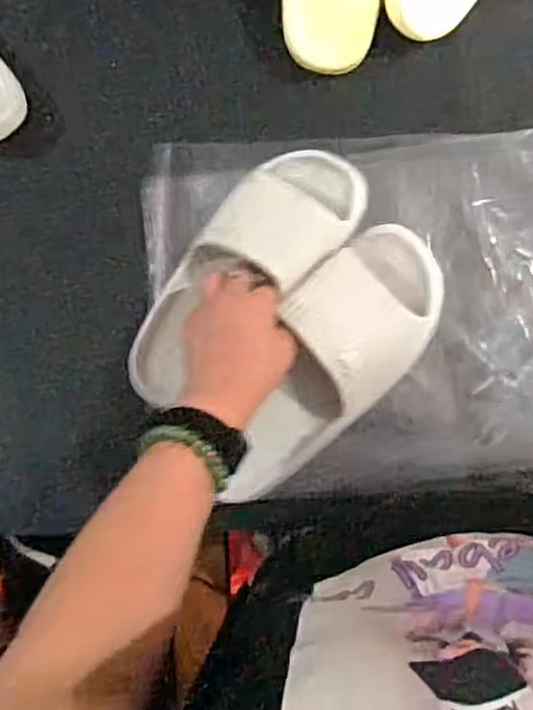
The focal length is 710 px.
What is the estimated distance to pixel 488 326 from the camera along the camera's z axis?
61.9cm

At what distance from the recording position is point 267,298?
22.54 inches

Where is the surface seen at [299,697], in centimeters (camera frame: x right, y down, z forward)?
(1.2, 11.9, 26.0)

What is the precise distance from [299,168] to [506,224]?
190 mm

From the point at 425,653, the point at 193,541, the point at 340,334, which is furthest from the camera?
the point at 340,334

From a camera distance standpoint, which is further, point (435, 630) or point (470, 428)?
point (470, 428)

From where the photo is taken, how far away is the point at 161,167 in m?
0.662

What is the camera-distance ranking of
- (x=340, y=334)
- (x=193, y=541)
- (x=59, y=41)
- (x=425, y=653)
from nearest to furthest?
(x=425, y=653)
(x=193, y=541)
(x=340, y=334)
(x=59, y=41)

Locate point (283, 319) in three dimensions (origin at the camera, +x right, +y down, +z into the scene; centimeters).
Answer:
(1.4, -2.9, 56.5)

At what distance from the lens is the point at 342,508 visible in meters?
0.612

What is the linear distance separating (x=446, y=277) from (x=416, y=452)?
6.18 inches

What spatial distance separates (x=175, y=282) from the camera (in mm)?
649

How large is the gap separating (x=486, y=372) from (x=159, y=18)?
43.9 cm

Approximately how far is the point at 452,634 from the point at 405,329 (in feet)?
1.099

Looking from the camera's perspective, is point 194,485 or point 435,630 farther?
point 194,485

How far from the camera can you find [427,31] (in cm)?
59.5

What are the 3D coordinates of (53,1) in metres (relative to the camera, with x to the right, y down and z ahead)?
(-0.200, -0.333, 0.663)

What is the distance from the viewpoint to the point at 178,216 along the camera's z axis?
2.171 ft

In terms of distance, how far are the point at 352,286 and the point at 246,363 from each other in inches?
4.51

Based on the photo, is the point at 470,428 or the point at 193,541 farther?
the point at 470,428

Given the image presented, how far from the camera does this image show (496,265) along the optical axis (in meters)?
0.611

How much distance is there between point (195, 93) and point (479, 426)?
39.7cm

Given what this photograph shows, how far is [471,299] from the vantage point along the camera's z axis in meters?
0.618
